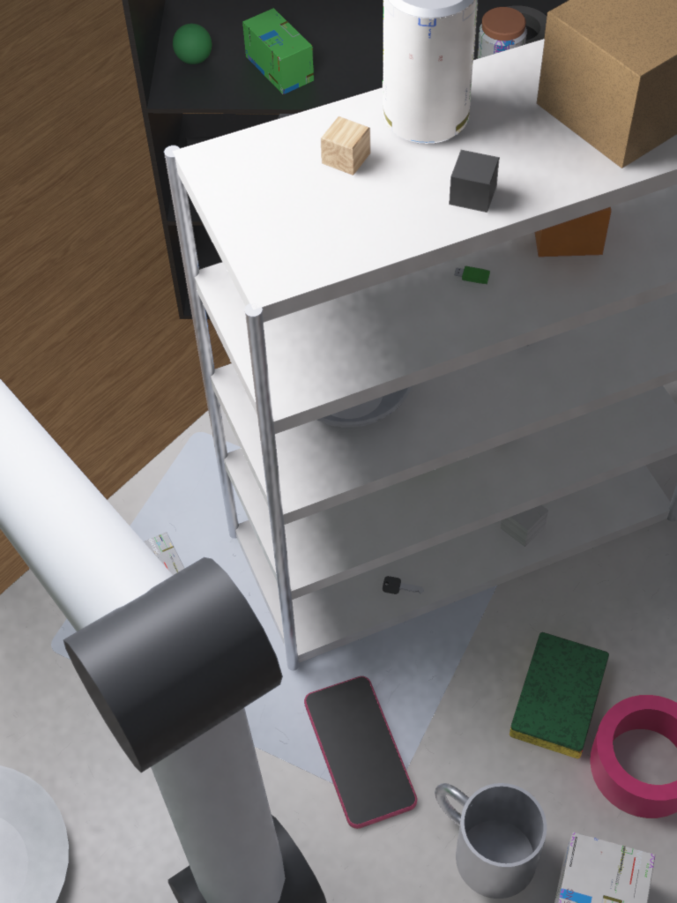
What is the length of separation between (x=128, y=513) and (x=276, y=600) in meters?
0.208

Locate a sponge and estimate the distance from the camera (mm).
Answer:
[559,695], 1344 mm

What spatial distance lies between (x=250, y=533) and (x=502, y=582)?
0.274m

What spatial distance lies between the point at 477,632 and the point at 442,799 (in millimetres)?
206

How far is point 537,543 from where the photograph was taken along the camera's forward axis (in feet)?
4.764

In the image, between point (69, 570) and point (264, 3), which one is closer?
point (69, 570)

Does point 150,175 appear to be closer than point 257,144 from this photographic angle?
No

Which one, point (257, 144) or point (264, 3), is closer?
point (257, 144)

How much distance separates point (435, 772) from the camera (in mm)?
1327

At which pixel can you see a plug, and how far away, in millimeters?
(473,274), 1126 millimeters

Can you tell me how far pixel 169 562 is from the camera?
137.2cm

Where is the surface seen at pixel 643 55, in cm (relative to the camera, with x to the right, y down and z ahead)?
(21.4, -27.7, 95.1)

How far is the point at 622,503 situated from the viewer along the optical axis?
1478 mm

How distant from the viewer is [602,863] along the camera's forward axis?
1.199m

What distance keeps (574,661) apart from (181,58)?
138.5cm

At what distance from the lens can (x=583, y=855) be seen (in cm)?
120.3

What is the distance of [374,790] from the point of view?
51.53 inches

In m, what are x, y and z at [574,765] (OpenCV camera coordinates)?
(0.231, 0.307, 1.328)

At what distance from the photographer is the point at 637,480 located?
1495 millimetres
